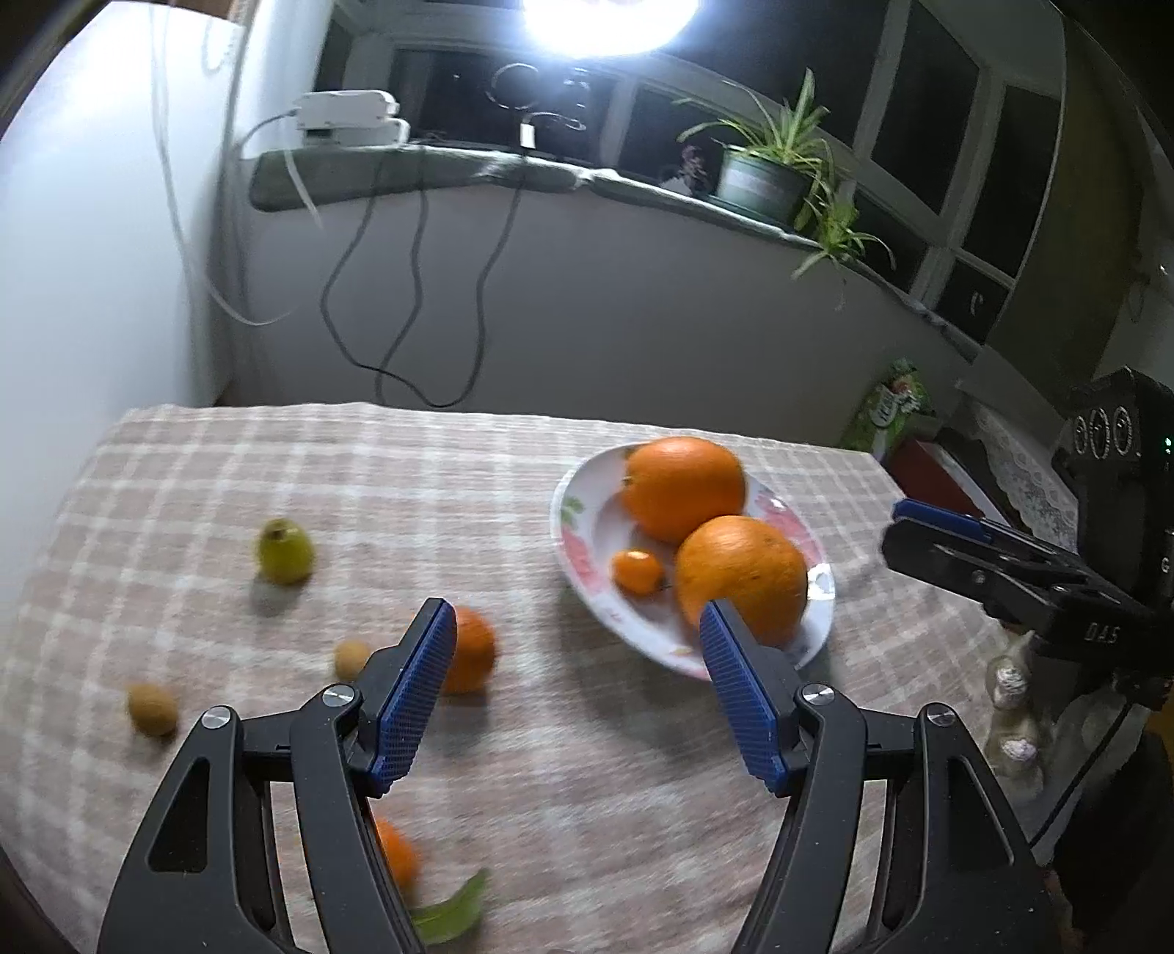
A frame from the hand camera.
**Question:** How far apart are the tiny orange fruit @ (637, 571) and the potted plant @ (767, 173) in real space, point to point? Use a full sentence.
**Answer:** The straight-line distance between the tiny orange fruit @ (637, 571) and the potted plant @ (767, 173) is 66.2 centimetres.

**Question:** Which one is less deep in the scene, the tiny orange fruit @ (637, 571) or the checked cloth @ (367, 470)? Use a full sentence.
**Answer:** In this photo, of the tiny orange fruit @ (637, 571) and the checked cloth @ (367, 470), the one closer to the camera is the tiny orange fruit.

**Question:** which one closer to camera, the white flowered plate @ (584, 558) or the green carton @ (892, 404)? Use a full sentence.
**Answer:** Between the white flowered plate @ (584, 558) and the green carton @ (892, 404), the lens is nearest to the white flowered plate.

**Question:** Which would the camera see as farther away: the potted plant @ (767, 173) or the green pear-like fruit @ (285, 552)? Use a full sentence.
**Answer:** Of the two, the potted plant @ (767, 173) and the green pear-like fruit @ (285, 552), the farther is the potted plant.

